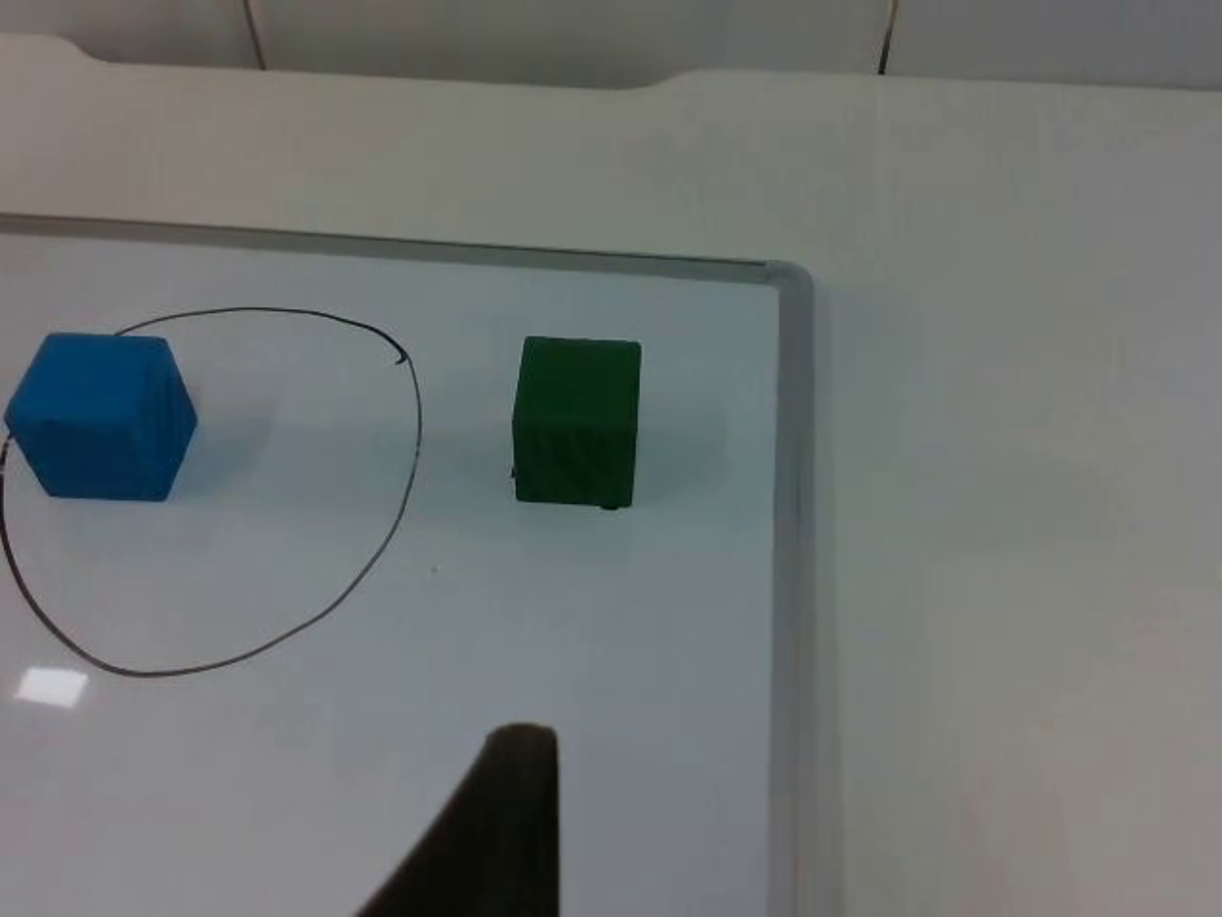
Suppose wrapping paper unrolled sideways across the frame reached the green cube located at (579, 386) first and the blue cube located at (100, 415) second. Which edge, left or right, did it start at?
Right
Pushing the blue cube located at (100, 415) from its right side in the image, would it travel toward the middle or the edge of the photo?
The edge
